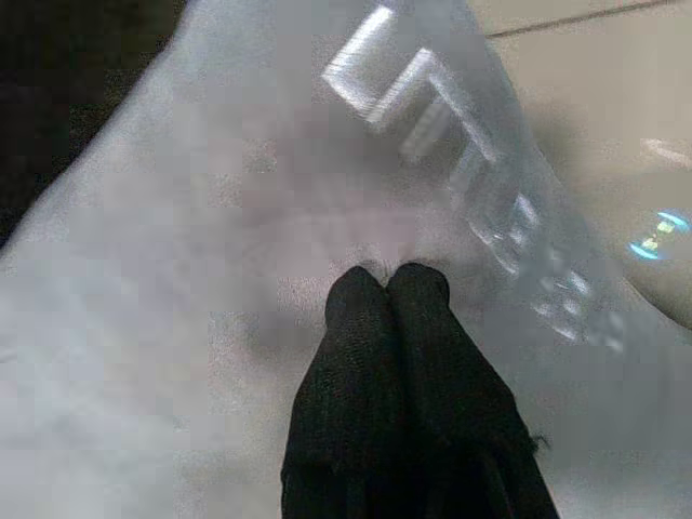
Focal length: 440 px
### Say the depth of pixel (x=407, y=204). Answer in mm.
101

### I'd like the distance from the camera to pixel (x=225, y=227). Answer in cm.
10.1

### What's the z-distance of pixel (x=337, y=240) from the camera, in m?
0.102

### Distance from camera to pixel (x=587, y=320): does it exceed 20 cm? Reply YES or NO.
NO.

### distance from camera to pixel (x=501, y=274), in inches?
4.3

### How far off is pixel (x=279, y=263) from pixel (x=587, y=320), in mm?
84

